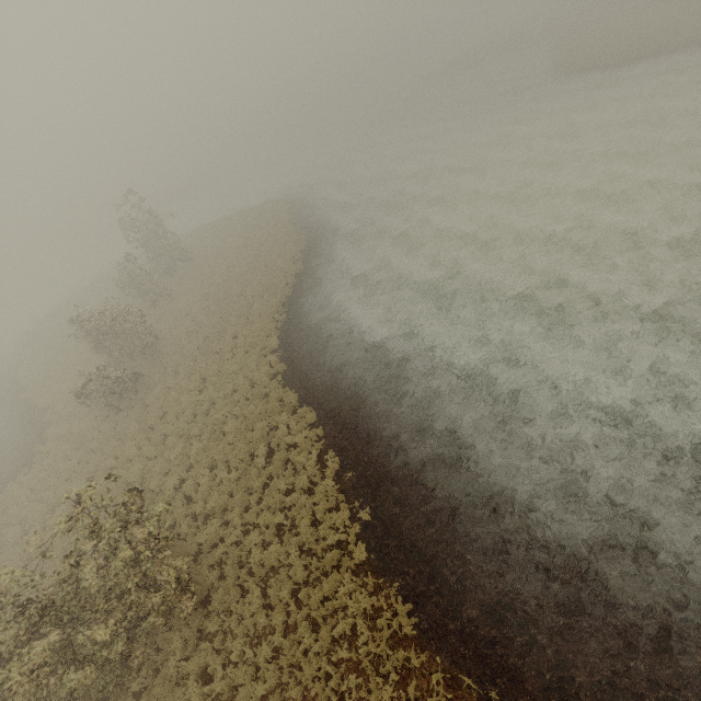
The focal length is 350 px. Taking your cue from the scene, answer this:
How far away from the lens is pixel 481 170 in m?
28.7

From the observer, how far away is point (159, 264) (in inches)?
1330

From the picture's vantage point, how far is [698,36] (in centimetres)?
3069

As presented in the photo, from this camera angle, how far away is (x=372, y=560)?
1070 centimetres

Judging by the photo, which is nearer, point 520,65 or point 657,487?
point 657,487

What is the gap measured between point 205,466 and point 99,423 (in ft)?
32.4

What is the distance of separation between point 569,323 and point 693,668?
10.9 meters

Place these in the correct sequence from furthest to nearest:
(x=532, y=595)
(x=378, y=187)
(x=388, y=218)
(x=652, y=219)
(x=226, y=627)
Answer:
(x=378, y=187), (x=388, y=218), (x=652, y=219), (x=226, y=627), (x=532, y=595)

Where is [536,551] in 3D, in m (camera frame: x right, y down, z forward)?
(5.04, 5.46, 9.52)

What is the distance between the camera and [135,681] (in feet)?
32.8

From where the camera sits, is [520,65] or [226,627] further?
[520,65]

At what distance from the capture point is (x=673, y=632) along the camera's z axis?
7.68 metres

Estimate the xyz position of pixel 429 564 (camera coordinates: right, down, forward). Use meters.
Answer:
(2.29, 6.18, 10.12)

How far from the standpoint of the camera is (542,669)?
7.92 metres

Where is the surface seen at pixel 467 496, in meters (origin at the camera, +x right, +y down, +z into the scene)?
(3.70, 4.63, 11.11)

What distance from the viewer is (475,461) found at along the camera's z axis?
11.8m

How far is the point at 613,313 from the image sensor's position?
1431 centimetres

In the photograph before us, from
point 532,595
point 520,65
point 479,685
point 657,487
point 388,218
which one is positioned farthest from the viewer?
point 520,65

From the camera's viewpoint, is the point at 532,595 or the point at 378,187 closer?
the point at 532,595
